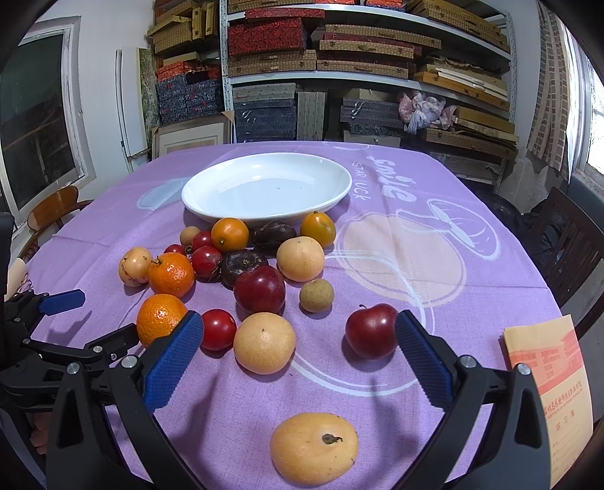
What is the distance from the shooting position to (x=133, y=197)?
1.351 feet

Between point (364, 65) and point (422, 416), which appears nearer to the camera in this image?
point (422, 416)

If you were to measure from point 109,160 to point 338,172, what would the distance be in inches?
58.86

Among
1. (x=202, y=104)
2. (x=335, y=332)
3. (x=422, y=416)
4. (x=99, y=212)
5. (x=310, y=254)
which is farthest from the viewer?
(x=202, y=104)

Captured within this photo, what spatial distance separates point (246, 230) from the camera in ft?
0.756

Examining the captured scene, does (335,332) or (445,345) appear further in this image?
(335,332)

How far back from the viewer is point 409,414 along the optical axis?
4.42 inches

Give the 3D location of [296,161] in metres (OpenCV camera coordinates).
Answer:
(-0.003, -0.165, 0.423)

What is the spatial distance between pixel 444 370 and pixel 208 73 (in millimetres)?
1910

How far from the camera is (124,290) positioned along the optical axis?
0.203 meters

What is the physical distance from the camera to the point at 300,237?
0.216 metres

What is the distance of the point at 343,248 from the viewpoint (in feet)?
0.828

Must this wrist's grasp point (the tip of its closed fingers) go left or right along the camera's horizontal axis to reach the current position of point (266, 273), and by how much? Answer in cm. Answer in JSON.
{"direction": "left", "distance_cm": 2.4}

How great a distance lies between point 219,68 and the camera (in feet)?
3.911

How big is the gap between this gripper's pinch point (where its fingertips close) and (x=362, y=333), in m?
0.044

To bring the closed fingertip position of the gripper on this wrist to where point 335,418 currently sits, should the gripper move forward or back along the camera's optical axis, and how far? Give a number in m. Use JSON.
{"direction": "back", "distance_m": 0.032}

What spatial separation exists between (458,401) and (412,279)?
0.180 meters

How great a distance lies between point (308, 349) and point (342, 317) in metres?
0.041

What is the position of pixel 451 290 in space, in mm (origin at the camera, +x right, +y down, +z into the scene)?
(157, 43, 197)

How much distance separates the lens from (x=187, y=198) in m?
0.296

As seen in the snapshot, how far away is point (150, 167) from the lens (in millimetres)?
591

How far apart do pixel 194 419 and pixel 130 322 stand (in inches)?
4.59

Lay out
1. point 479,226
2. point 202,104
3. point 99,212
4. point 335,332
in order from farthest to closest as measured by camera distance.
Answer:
point 202,104 > point 99,212 > point 479,226 > point 335,332

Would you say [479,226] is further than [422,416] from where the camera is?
Yes

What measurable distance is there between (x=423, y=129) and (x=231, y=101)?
1.170 m

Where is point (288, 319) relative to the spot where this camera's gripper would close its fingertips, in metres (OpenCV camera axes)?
(-0.009, 0.021, 0.053)

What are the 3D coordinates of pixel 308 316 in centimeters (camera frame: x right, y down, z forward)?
(0.9, 5.5, 18.4)
